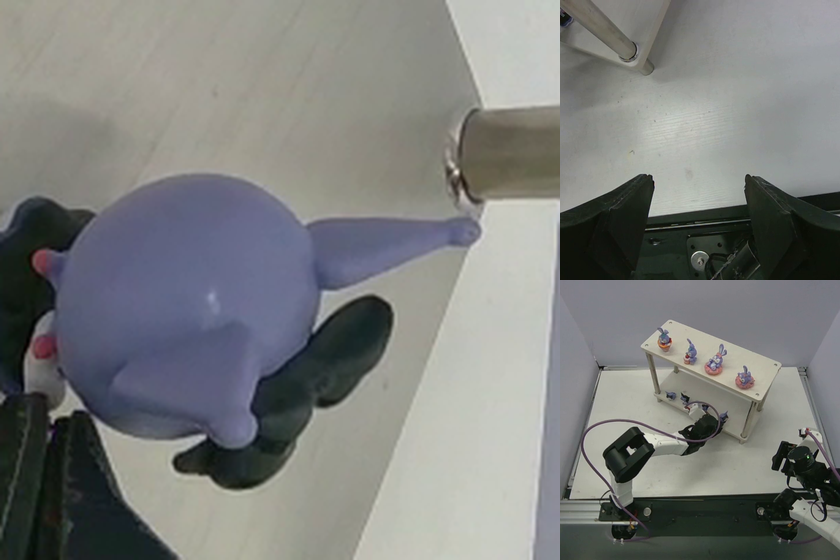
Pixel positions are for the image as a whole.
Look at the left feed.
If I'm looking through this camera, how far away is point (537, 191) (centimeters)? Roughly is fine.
The depth is 30 cm.

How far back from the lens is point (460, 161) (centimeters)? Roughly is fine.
Roughly 31 cm.

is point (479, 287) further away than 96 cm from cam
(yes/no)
No.

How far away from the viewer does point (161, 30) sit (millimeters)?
194 mm.

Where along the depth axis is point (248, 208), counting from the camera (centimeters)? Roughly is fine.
It's about 13 cm away.

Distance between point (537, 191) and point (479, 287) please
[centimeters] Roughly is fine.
Around 20 cm, point to point.

